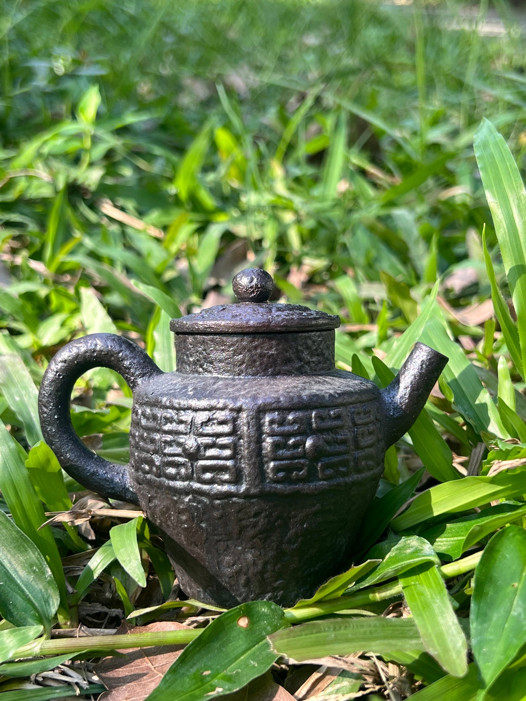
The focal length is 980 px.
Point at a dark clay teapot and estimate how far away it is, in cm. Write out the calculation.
Position in the image: (243, 443)
Edges: (41, 409), (381, 465)
Apparent size = sqrt((381 - 41)**2 + (465 - 409)**2) = 345 px
Physical size ~ 10.7 cm
Distance from the camera = focal length * physical size / apparent size = 980 * 10.7 / 345 = 30.4 cm
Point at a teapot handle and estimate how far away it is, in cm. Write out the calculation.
Position in the image: (61, 415)
Edges: (83, 485), (93, 334)
Apparent size = sqrt((93 - 83)**2 + (485 - 334)**2) = 151 px
Physical size ~ 5.0 cm
Distance from the camera = focal length * physical size / apparent size = 980 * 5.0 / 151 = 32.5 cm
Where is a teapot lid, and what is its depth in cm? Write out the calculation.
Position in the image: (254, 311)
Edges: (170, 322), (338, 317)
Apparent size = sqrt((338 - 170)**2 + (322 - 317)**2) = 168 px
Physical size ~ 5.4 cm
Distance from the camera = focal length * physical size / apparent size = 980 * 5.4 / 168 = 31.5 cm
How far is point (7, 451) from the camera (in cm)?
32.4
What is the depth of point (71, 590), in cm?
32.1
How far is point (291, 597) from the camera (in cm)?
30.6
